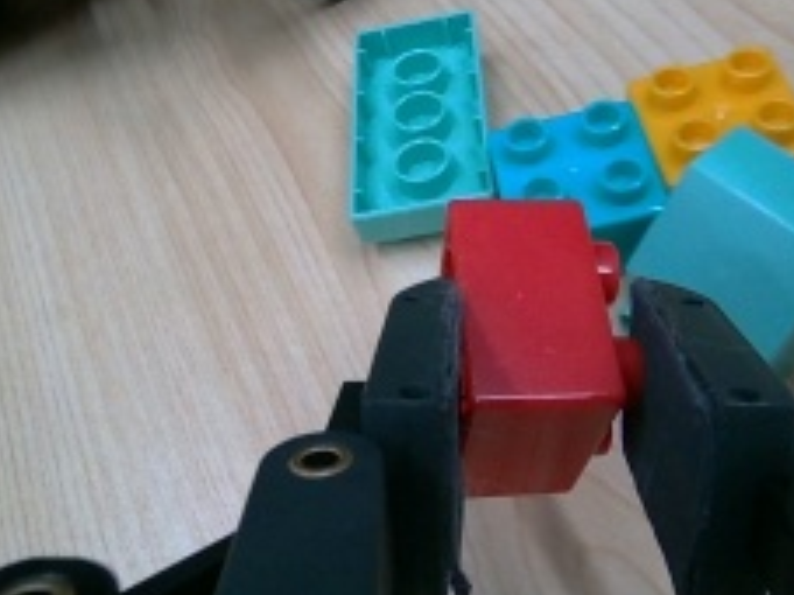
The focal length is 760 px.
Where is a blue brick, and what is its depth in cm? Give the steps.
Position in the image: (421, 169)
Edge pixels: (354, 132), (483, 121)
Size in the image = √((483 - 354)² + (132 - 121)²) = 129 px
Actual size ≈ 3.1 cm
Depth = focal length · actual size / size in the image = 760 · 3.1 / 129 = 18.3 cm
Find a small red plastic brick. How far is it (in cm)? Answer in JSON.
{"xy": [550, 390], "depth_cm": 8.9}
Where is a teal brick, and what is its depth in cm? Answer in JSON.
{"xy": [760, 239], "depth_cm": 12.5}
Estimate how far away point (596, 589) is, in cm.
12.7
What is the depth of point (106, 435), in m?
0.161
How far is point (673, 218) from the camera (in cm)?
13.4
